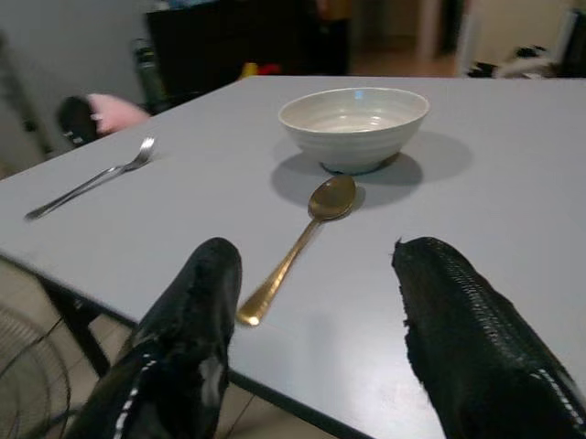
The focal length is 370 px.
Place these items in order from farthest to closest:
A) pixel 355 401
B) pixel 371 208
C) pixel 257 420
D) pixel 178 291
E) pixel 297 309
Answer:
1. pixel 257 420
2. pixel 371 208
3. pixel 297 309
4. pixel 355 401
5. pixel 178 291

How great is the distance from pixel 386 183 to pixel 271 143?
0.182 metres

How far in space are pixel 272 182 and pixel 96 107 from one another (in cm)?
78.4

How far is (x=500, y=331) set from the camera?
0.203 feet

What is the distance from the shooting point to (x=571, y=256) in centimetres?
24.3

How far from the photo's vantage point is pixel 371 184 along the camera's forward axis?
359 mm

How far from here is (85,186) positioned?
43.7 centimetres

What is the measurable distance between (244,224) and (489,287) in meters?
0.266

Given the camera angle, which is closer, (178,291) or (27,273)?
(178,291)

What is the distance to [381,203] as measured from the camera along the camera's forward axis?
0.327 m

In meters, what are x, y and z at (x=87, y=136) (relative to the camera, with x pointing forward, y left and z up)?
(0.846, 0.466, 0.182)

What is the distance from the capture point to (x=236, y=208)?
35.1cm

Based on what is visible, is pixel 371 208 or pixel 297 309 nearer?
pixel 297 309

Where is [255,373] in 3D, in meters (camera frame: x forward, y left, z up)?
(0.198, 0.020, -0.084)

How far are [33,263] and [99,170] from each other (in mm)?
187

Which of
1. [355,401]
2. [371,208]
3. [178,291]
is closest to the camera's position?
[178,291]

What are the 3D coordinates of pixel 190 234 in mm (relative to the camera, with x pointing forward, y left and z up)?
(325, 88, -16)

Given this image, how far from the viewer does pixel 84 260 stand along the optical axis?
1.028 feet

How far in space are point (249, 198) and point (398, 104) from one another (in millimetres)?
196

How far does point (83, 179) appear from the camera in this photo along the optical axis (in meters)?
0.461

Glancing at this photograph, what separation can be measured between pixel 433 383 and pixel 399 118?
14.73 inches

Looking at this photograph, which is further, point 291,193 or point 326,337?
point 291,193

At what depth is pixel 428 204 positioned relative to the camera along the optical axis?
31.7 centimetres
